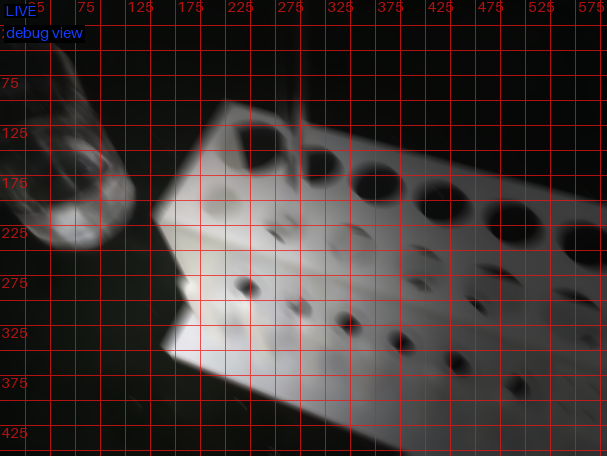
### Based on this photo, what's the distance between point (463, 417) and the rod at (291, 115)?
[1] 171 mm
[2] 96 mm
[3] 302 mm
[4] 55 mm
[1] 171 mm

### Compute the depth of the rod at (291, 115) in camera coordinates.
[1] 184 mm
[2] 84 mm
[1] 184 mm

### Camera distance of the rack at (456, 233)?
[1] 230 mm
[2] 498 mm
[1] 230 mm

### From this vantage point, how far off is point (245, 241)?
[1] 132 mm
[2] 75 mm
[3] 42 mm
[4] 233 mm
[4] 233 mm

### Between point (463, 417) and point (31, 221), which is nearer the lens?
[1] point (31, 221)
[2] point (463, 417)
[2] point (463, 417)

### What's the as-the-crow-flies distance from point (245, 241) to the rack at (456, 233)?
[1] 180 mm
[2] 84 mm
[2] 84 mm

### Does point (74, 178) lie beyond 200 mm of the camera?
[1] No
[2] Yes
[2] Yes

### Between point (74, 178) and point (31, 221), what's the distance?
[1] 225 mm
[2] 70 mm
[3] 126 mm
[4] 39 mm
[4] 39 mm

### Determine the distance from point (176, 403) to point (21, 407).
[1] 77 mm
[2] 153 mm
[1] 77 mm

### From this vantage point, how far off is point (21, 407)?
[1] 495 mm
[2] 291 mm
[2] 291 mm

